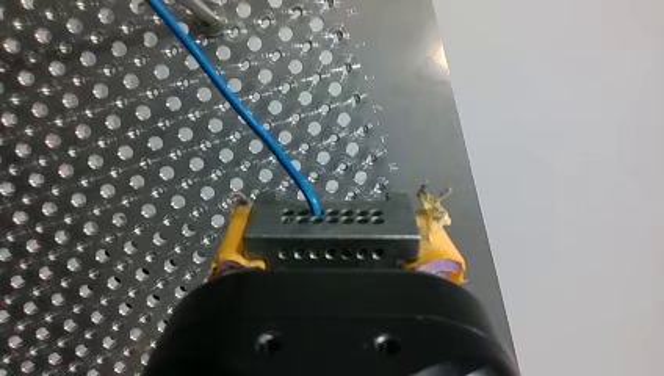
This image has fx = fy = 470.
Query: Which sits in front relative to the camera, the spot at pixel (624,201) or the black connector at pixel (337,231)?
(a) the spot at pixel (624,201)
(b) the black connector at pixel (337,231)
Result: b
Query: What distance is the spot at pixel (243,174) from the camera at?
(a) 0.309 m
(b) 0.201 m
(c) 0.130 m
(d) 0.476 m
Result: a
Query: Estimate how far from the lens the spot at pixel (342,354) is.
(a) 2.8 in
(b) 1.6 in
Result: a
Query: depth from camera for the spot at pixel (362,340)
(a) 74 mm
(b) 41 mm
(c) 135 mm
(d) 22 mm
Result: a
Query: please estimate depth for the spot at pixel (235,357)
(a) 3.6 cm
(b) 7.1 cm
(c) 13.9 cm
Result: b
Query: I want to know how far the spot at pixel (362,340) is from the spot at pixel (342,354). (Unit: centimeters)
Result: 0.4 cm.
